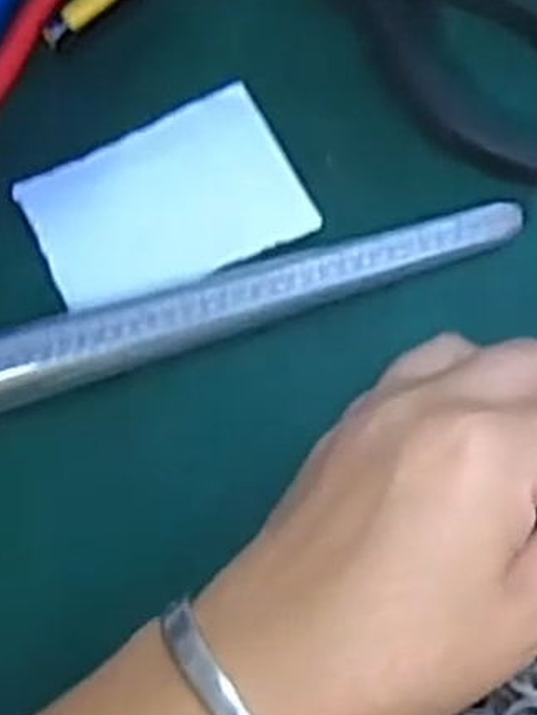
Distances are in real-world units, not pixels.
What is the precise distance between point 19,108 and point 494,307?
0.522ft

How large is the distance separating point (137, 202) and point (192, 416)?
6.8cm

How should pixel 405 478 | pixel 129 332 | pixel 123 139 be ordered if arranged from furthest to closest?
pixel 123 139
pixel 129 332
pixel 405 478

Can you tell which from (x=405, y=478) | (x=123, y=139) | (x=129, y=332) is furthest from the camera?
(x=123, y=139)

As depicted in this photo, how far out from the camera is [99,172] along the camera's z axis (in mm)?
367

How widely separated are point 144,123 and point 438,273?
103 millimetres

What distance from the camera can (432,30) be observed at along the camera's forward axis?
0.357 metres

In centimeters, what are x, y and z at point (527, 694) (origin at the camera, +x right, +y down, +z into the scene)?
(6.5, 8.5, 28.4)

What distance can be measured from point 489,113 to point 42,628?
202 millimetres

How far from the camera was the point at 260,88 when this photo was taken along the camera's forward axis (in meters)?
0.368

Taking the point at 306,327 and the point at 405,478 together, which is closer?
the point at 405,478

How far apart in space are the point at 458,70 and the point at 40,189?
0.430 ft

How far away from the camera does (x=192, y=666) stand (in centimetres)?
24.7

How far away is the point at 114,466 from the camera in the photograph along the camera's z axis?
349 mm

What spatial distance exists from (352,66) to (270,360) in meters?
0.093

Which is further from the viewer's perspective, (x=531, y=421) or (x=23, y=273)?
(x=23, y=273)

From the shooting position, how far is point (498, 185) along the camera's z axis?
345 mm

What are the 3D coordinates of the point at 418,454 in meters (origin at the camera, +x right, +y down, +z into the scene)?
(0.033, 0.021, 0.252)

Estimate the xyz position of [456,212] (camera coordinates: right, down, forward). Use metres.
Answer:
(0.055, -0.042, 0.342)

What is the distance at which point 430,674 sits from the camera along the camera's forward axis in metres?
0.245

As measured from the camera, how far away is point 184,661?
0.815ft

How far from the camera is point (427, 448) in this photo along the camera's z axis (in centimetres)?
25.2

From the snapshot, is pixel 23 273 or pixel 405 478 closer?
pixel 405 478
